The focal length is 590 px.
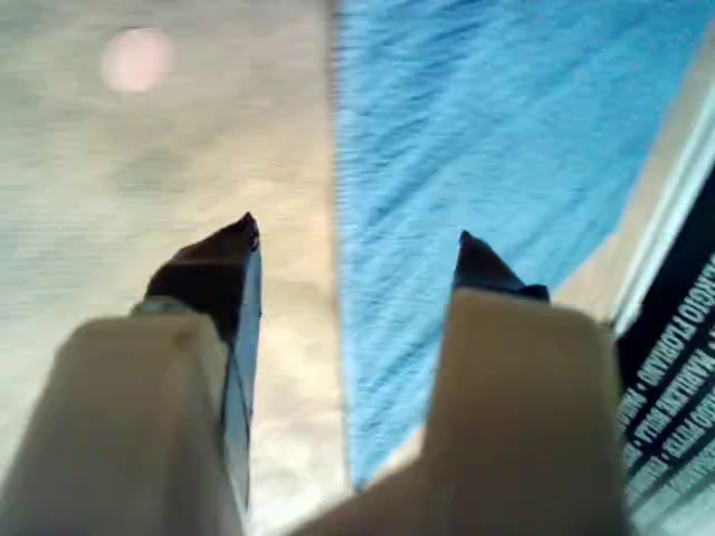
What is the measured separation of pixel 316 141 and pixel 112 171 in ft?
0.189

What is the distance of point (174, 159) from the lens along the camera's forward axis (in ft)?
0.417

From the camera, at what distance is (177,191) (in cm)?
13.3

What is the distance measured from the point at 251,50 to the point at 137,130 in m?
0.030

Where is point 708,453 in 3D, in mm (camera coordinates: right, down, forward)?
(589, 278, 915)

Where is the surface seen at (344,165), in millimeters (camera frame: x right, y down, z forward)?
(3, -32, 170)

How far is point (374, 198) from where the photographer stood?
19.1cm

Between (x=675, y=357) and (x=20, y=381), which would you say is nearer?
(x=20, y=381)

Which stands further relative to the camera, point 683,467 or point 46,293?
point 683,467

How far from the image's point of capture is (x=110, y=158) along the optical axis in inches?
4.56

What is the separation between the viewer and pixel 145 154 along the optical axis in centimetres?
12.1

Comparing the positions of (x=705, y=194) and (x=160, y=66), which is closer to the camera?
(x=160, y=66)

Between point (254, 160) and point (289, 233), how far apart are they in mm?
32

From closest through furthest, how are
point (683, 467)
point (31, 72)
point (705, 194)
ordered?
point (31, 72) < point (705, 194) < point (683, 467)

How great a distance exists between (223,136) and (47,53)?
4.3cm

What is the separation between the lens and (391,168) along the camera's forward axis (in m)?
0.186

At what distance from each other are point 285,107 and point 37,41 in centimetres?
6.0

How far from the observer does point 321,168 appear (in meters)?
0.165

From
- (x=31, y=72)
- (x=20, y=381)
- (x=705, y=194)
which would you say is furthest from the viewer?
(x=705, y=194)

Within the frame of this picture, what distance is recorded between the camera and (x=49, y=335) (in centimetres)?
13.2

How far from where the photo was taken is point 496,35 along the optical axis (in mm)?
182

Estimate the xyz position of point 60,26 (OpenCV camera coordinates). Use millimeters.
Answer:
(-45, -41, 95)
